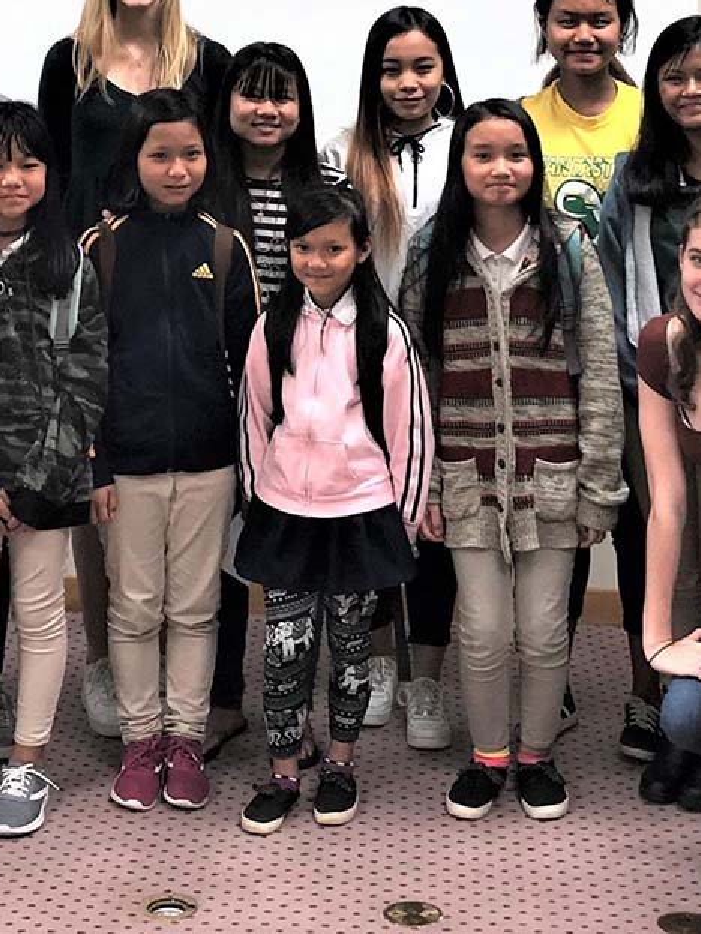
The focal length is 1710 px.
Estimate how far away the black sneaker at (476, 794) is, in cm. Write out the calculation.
Edge pixels: (447, 790), (504, 789)
Physical size across the line of sight ≈ 10.4 cm
Apparent size = √((504 - 447)² + (790 - 789)²) = 57 px
Distance from the camera = focal length · physical size / apparent size = 1710 · 10.4 / 57 = 312.0 cm
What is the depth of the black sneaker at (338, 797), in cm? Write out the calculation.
Edge pixels: (335, 762), (335, 826)
Physical size across the line of sight ≈ 11.7 cm
Apparent size = 826 - 762 = 64 px
Distance from the camera = focal length · physical size / apparent size = 1710 · 11.7 / 64 = 312.6 cm
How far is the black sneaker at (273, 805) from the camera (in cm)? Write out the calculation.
Edge pixels: (289, 776), (252, 835)
Physical size across the line of sight ≈ 12.4 cm
Apparent size = √((289 - 252)² + (835 - 776)²) = 70 px
Distance from the camera = focal length · physical size / apparent size = 1710 · 12.4 / 70 = 302.9 cm
